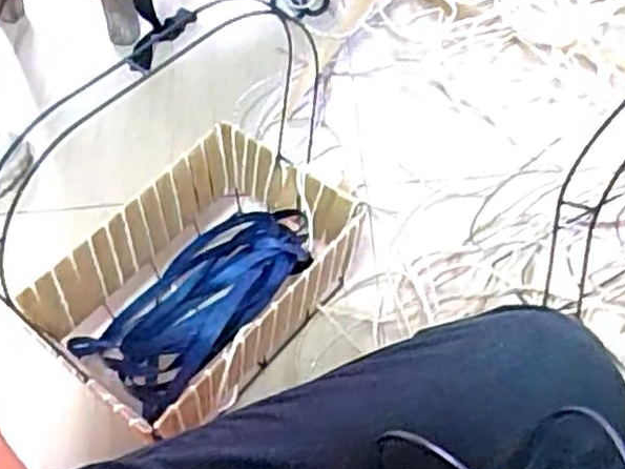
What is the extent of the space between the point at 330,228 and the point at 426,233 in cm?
16.7

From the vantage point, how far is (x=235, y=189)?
1.000 meters

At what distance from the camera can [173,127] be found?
1264 millimetres

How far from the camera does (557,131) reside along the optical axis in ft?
3.612

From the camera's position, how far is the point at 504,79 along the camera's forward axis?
1140 mm

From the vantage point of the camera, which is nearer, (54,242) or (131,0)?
(54,242)

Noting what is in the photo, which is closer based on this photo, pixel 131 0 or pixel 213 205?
pixel 213 205

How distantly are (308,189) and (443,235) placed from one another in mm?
232

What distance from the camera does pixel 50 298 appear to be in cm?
84.3

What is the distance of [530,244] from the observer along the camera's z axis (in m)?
0.813

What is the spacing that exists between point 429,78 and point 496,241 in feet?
1.378

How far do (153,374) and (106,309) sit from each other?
0.167 meters

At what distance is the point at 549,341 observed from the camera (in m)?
0.386

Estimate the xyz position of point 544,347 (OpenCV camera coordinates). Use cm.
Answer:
(11.6, 5.6, 38.5)

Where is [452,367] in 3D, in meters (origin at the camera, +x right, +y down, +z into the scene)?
(0.071, 0.067, 0.389)

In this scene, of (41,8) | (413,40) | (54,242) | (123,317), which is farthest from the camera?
(41,8)

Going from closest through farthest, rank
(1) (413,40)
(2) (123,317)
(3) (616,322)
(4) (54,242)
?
(3) (616,322)
(2) (123,317)
(4) (54,242)
(1) (413,40)

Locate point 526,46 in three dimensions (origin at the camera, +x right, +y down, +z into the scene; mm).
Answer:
(320, -280, 1149)

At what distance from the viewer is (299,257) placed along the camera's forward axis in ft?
2.686

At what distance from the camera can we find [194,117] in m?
1.256

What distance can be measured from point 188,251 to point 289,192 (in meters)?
0.153

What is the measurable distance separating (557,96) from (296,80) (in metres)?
0.381

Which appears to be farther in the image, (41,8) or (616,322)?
(41,8)
